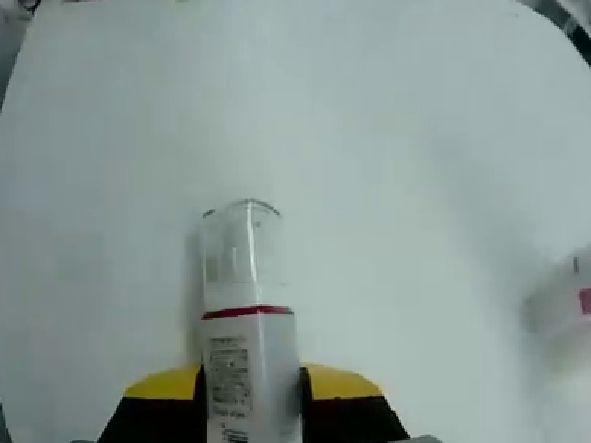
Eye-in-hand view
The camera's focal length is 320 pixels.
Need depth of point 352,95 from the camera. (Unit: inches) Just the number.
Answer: 7.8
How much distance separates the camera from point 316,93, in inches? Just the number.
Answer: 7.5
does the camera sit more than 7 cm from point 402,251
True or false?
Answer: true
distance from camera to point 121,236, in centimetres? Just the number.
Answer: 13.3
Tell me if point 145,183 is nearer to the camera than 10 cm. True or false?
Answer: false
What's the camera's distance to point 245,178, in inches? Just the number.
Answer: 6.2
